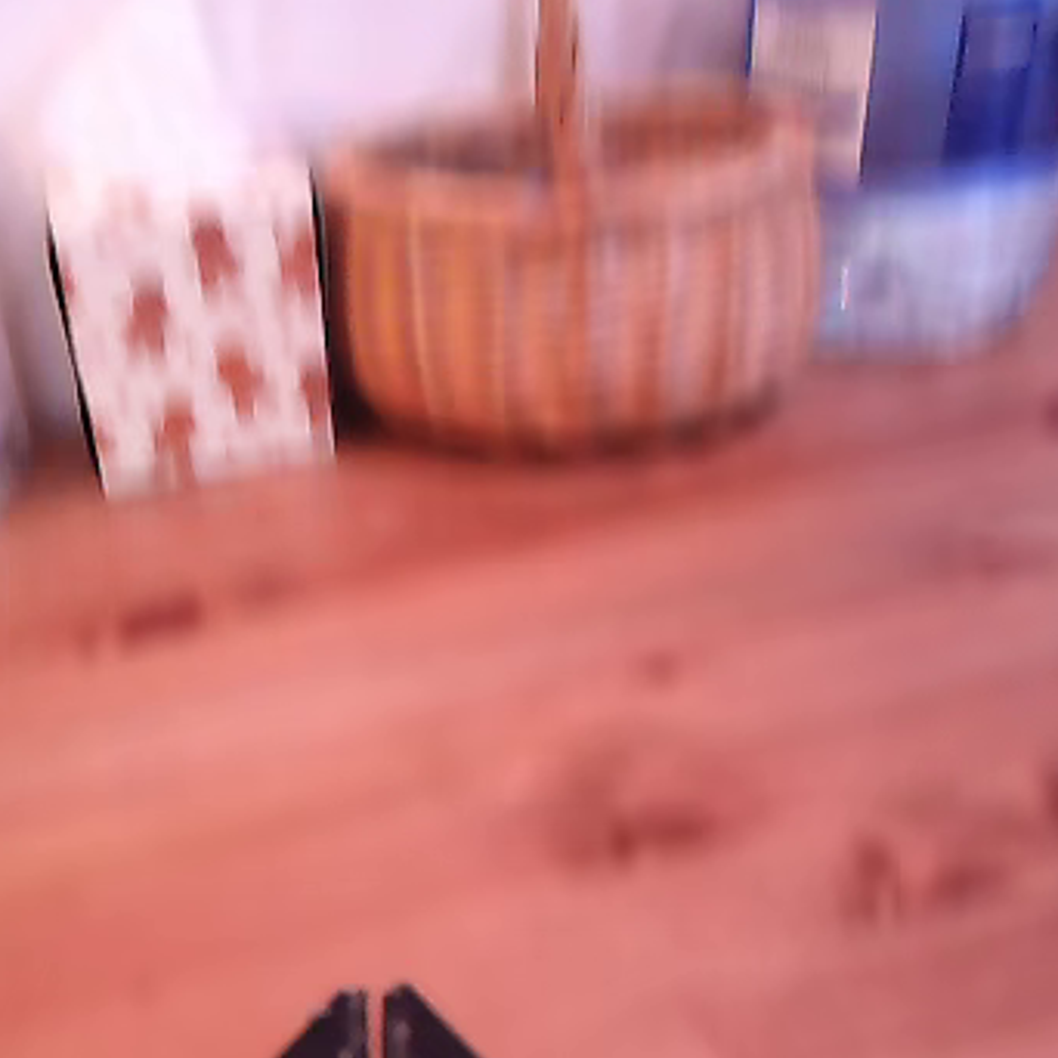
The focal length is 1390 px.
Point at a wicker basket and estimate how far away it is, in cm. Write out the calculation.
Location: (564, 279)
Opposite edges: (333, 233), (813, 182)
Span in the image = sqrt((813 - 333)^2 + (233 - 182)^2) = 483 px
Physical span ≈ 20.0 cm
Distance = focal length * physical span / span in the image = 1390 * 20.0 / 483 = 57.6 cm
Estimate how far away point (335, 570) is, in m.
0.57
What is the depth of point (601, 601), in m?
0.53
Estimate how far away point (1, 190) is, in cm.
64.4
